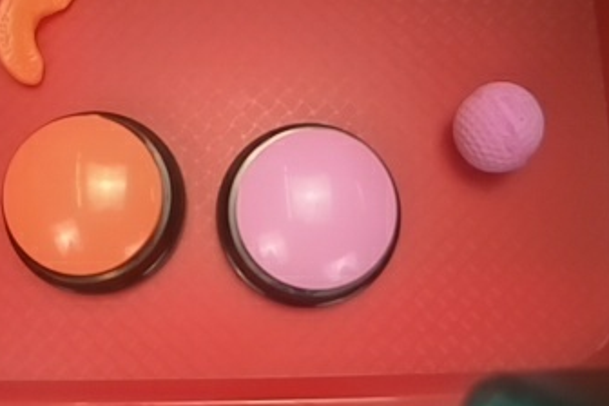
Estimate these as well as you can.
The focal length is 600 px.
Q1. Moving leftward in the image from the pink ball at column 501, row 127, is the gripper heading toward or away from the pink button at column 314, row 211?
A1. Toward

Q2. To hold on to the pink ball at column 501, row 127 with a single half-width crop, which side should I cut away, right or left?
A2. Left

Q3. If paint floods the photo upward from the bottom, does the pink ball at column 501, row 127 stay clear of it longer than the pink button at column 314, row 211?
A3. Yes

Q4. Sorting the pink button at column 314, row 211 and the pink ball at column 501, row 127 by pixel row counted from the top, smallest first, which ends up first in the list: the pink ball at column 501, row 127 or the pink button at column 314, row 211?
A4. The pink ball

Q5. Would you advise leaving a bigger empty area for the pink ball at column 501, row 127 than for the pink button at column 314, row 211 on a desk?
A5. No

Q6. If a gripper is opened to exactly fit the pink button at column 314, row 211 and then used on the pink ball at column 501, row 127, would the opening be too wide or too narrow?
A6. Too wide

